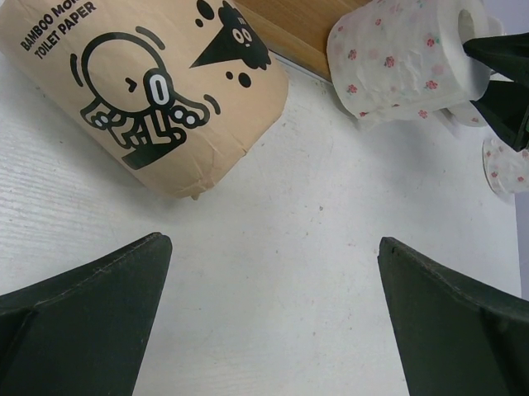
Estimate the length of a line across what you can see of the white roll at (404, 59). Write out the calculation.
Physical size ≈ 12.9 cm
Opposite edges: (328, 59), (474, 59)
Apparent size = 474 - 328 = 146 px
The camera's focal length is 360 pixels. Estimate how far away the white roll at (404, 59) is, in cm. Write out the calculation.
Distance = focal length * physical size / apparent size = 360 * 12.9 / 146 = 31.8 cm
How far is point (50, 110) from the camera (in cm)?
20.6
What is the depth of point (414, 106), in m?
0.335
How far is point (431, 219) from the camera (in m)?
0.488
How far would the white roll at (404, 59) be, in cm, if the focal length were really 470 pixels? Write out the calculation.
Distance = focal length * physical size / apparent size = 470 * 12.9 / 146 = 41.5 cm
